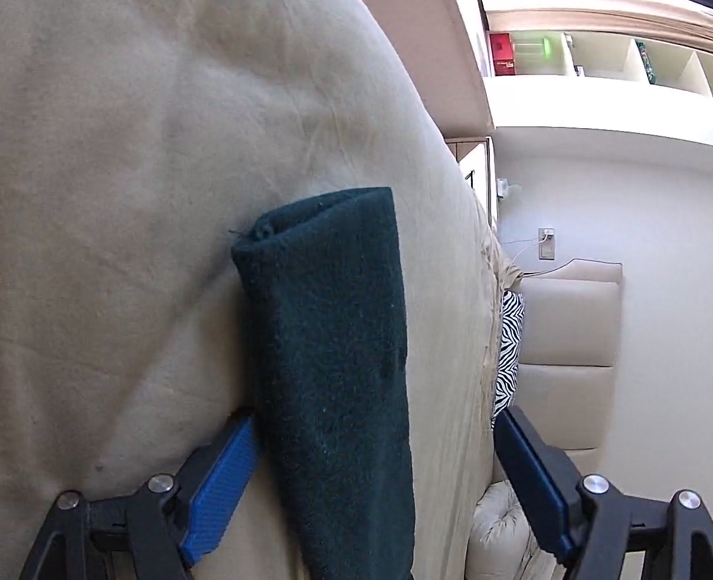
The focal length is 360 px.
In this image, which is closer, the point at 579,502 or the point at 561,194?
the point at 579,502

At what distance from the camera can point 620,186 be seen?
1627mm

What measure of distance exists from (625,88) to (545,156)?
66.0cm

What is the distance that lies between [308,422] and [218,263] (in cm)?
5.9

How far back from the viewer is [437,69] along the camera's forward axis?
1164 mm

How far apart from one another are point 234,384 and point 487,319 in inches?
30.05

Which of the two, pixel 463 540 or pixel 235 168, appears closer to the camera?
pixel 235 168

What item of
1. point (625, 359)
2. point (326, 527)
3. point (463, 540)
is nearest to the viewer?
point (326, 527)

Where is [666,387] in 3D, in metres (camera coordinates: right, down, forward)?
(1.745, 0.527, 1.436)

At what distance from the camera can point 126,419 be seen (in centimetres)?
7.3

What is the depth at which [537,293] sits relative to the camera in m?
1.647

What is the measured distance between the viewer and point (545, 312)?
1.623 meters

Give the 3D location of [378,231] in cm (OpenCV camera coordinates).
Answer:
(1.0, -2.6, 16.0)

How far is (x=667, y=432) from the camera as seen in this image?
55.15 inches

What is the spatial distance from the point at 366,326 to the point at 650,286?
2128 mm

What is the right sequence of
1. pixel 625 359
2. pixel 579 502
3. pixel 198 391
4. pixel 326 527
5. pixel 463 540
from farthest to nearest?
pixel 625 359, pixel 463 540, pixel 326 527, pixel 198 391, pixel 579 502

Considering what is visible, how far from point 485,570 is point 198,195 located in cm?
161.4

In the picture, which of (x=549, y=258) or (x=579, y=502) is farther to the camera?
(x=549, y=258)

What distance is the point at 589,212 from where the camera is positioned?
5.608 feet

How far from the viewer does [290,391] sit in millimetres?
106

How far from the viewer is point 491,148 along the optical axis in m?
1.632

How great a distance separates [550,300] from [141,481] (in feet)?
6.063

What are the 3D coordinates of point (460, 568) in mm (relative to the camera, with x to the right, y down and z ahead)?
(346, 958, 946)
